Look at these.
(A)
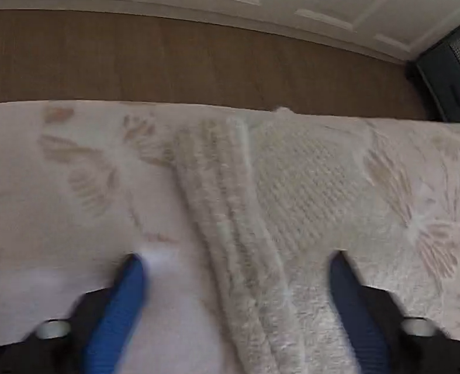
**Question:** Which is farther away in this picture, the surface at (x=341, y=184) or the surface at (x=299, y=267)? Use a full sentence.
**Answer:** Of the surface at (x=341, y=184) and the surface at (x=299, y=267), the one with the larger depth is the surface at (x=341, y=184).

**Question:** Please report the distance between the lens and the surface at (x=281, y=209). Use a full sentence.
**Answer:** The z-distance from the camera to the surface at (x=281, y=209) is 6.1 inches.

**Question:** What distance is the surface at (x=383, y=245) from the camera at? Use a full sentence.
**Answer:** The distance between the lens and the surface at (x=383, y=245) is 7.2 inches.

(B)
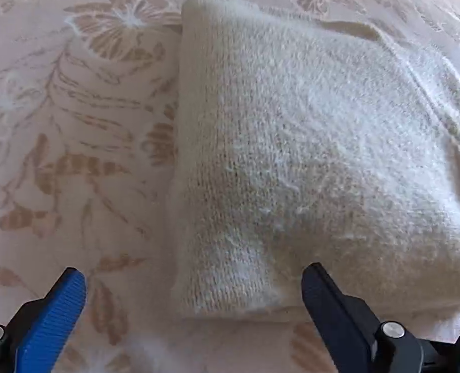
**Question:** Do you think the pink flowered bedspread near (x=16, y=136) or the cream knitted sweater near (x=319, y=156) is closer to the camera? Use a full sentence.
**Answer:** From the camera's viewpoint, the closer of the pink flowered bedspread near (x=16, y=136) and the cream knitted sweater near (x=319, y=156) is the cream knitted sweater.

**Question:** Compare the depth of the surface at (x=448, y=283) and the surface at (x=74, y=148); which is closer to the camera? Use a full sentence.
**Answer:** Looking at the surface at (x=448, y=283) and the surface at (x=74, y=148), the camera sits closer to the surface at (x=448, y=283).

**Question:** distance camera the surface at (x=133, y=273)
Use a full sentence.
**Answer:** In this image, the depth of the surface at (x=133, y=273) is roughly 6.3 inches.

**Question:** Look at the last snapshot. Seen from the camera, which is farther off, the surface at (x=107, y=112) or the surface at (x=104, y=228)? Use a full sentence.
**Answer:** Of the pair the surface at (x=107, y=112) and the surface at (x=104, y=228), the one farther out is the surface at (x=107, y=112).

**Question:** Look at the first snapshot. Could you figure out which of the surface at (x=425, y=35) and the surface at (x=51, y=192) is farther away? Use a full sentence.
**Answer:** Out of the surface at (x=425, y=35) and the surface at (x=51, y=192), the one further from the camera is the surface at (x=425, y=35).

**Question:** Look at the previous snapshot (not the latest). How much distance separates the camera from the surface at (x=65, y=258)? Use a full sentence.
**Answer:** Relative to the camera, the surface at (x=65, y=258) sits at a depth of 4.0 inches.

